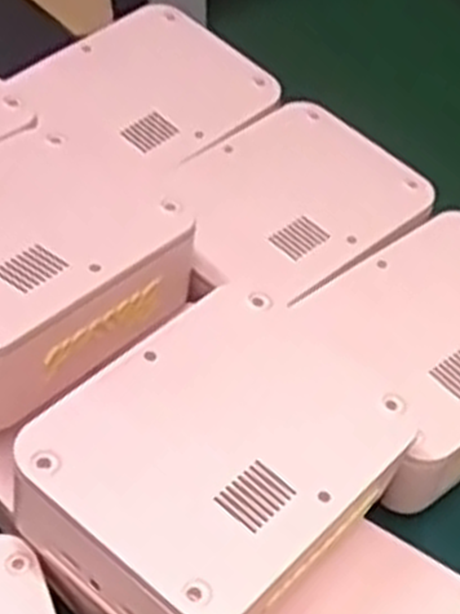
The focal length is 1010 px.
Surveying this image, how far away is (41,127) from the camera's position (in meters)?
0.474

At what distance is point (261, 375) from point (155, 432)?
0.049 m

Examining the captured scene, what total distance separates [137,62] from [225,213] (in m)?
0.116

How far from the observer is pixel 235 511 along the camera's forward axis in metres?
0.334

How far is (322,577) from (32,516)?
0.363ft

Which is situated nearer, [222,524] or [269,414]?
[222,524]

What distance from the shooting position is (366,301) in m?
0.443

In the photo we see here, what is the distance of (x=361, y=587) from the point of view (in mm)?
372

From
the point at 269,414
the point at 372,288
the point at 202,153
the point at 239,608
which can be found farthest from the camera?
the point at 202,153

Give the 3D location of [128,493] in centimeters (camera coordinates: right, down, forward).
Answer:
(-3.4, 6.2, 33.5)

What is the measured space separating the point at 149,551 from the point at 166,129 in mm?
261

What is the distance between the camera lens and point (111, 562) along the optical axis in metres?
0.334

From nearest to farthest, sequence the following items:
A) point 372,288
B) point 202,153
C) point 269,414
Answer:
point 269,414
point 372,288
point 202,153

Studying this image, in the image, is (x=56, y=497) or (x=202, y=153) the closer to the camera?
(x=56, y=497)

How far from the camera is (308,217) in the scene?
480mm

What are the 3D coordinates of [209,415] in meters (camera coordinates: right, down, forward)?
(-0.007, 0.039, 0.359)

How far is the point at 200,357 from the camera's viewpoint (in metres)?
0.378

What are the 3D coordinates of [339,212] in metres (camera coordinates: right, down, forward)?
(0.052, -0.044, 0.482)

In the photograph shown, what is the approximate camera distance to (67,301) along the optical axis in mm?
389

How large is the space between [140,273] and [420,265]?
133 mm

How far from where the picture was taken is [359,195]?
489mm

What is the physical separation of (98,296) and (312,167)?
0.500 ft

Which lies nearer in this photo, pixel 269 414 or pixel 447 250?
pixel 269 414
